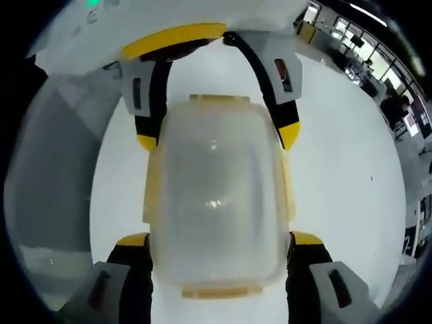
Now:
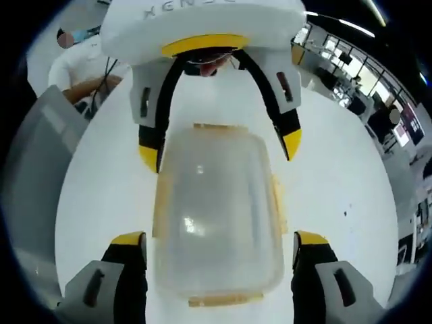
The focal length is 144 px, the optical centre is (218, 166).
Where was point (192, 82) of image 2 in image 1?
[236, 52]
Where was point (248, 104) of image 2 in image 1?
hidden
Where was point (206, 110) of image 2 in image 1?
hidden
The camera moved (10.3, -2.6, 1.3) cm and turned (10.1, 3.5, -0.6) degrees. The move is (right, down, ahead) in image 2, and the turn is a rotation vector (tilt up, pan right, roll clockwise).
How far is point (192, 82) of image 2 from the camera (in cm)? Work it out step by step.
Same point in image 1: (236, 52)
Lens distortion: too large to triangulate
Depth ≈ 33.4 cm
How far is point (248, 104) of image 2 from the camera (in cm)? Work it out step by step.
Same point in image 1: hidden, so can't triangulate
Depth ≈ 30.9 cm
